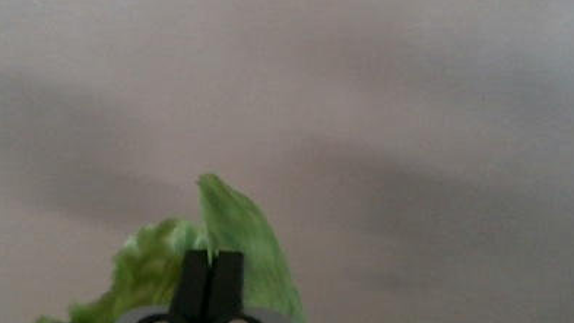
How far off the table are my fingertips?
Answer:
6.9 in
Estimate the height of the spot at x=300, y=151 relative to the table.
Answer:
0.0 in
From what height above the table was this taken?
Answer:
12.9 in
